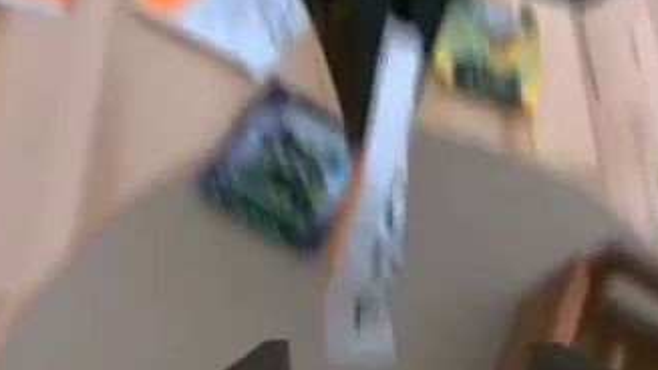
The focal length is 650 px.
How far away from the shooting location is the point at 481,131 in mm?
366

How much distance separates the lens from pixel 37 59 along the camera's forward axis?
1.033 feet

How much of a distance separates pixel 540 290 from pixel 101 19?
9.84 inches

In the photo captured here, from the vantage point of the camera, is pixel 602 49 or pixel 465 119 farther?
pixel 602 49

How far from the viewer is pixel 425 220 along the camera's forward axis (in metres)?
0.326

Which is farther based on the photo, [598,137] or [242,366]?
[598,137]

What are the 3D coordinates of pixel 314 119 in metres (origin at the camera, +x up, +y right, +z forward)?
(0.031, -0.006, 0.328)

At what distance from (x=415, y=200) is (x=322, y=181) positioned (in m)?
0.051

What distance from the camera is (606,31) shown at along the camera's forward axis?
0.441 meters

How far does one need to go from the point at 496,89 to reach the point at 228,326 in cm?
20.9

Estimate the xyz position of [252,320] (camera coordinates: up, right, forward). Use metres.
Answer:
(-0.058, -0.032, 0.277)

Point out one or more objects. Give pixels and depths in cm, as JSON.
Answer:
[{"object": "packet", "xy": [371, 236], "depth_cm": 11.3}]

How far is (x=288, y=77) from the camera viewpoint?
349mm

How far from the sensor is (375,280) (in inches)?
4.57

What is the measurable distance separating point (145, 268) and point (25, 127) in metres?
0.084

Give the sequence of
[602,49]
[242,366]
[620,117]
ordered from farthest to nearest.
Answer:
[602,49]
[620,117]
[242,366]

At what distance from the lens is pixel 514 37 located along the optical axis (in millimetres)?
398

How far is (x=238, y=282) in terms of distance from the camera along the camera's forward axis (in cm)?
28.4
